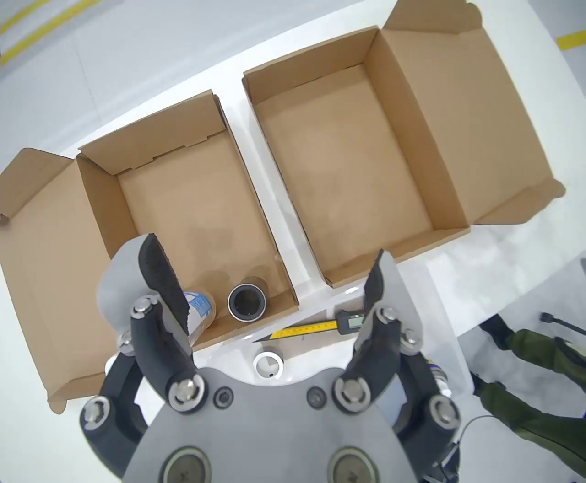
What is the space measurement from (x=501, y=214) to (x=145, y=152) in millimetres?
530

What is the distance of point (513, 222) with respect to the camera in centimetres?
25.6

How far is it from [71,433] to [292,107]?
2.336ft

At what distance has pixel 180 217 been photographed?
1.169 ft

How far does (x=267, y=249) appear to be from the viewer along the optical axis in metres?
0.356

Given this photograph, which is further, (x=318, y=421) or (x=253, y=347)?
(x=253, y=347)

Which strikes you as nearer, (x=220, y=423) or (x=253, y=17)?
(x=220, y=423)

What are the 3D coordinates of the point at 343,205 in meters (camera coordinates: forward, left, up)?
(0.357, -0.107, 0.063)

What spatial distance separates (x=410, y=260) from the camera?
353 mm

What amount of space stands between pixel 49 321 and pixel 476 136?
0.748m

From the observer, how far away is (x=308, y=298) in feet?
1.167

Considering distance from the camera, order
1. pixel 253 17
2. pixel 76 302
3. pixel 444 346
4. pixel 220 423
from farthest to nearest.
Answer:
pixel 253 17
pixel 76 302
pixel 444 346
pixel 220 423

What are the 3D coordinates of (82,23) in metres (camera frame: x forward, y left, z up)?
(1.193, 1.245, 1.407)

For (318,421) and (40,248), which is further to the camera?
(40,248)

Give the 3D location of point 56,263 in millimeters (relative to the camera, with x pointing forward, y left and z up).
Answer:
(323, 348, -31)

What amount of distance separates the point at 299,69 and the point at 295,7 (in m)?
1.387

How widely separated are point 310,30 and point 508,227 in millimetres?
484

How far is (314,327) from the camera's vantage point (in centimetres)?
34.6

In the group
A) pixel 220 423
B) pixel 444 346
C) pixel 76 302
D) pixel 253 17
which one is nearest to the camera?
pixel 220 423

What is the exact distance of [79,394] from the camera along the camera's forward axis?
0.908 ft

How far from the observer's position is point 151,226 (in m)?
0.357

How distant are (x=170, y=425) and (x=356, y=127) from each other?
1.367 feet

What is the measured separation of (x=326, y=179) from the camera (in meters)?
0.357
